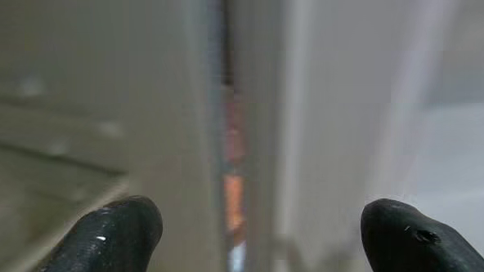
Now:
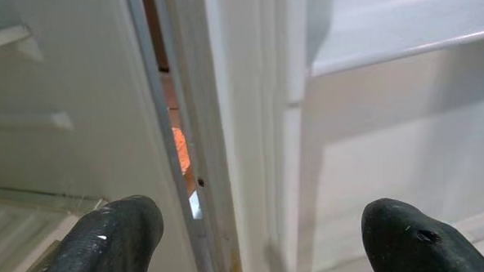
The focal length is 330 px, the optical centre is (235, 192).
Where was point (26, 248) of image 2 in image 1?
out of view
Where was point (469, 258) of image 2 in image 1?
on the gripper
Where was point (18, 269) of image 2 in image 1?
out of view
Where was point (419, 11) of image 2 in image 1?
hidden
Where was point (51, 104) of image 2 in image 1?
hidden
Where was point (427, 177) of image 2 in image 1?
out of view
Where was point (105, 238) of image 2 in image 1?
on the gripper
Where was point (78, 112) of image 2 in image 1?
hidden
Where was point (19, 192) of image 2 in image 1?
out of view
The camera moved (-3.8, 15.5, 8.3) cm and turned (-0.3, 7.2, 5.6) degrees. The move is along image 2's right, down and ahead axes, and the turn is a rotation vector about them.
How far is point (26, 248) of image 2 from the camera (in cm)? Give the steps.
In image 1: out of view, so can't triangulate
Depth by eye ~ 28.2 cm
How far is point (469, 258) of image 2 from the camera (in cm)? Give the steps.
In image 1: it moves with the camera, so can't triangulate
Depth by eye ~ 6.5 cm
